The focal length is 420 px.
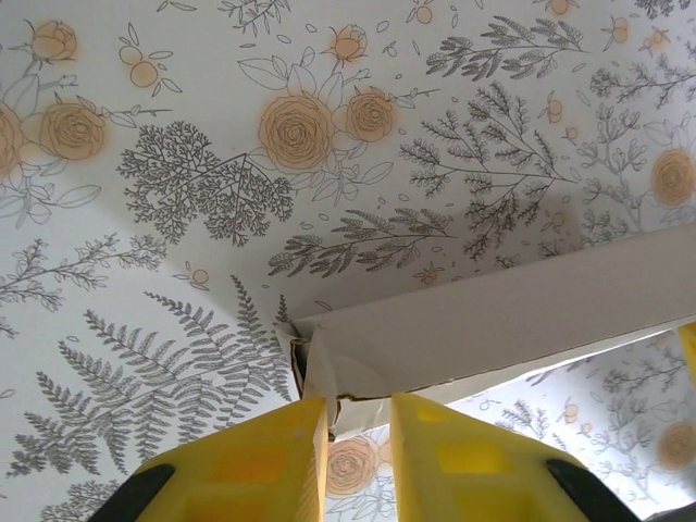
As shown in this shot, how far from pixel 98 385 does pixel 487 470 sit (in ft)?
0.690

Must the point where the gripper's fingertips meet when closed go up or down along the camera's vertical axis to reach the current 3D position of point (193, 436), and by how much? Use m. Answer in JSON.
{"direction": "down", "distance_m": 0.061}

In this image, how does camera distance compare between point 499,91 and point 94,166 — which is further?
point 499,91

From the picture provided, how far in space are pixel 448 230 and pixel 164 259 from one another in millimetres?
158

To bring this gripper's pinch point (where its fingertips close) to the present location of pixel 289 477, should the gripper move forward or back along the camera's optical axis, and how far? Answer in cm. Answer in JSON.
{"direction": "back", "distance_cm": 3.3}

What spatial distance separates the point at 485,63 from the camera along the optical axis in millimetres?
247

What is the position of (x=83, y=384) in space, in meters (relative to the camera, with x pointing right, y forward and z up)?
(-0.136, 0.212, -0.062)

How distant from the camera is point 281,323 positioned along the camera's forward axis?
231mm

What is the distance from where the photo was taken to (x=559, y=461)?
6.3 centimetres

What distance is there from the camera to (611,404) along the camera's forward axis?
29.9 centimetres

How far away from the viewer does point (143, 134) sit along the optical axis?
206 mm

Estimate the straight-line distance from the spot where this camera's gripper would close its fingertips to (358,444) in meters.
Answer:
0.176

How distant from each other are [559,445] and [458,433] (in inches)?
10.67

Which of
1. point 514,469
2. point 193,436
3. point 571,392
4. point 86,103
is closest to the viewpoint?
point 514,469

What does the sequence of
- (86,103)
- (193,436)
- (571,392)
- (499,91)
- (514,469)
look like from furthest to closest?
(571,392), (499,91), (193,436), (86,103), (514,469)

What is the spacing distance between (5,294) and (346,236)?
0.168m

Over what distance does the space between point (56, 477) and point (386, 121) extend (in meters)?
0.255

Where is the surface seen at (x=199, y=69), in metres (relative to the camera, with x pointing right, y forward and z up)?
(-0.076, 0.209, 0.096)

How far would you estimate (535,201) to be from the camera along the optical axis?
26.5 cm

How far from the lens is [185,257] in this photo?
0.713ft

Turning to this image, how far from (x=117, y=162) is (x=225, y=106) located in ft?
0.195

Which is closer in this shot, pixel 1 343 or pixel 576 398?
pixel 1 343

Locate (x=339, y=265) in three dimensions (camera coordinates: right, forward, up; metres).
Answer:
(-0.007, 0.238, -0.002)

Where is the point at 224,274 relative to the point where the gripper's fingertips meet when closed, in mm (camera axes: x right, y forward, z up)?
(-69, 130, 28)

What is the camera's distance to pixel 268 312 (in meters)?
0.231

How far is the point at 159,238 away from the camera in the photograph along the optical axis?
0.700ft

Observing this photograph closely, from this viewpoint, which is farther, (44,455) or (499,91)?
(499,91)
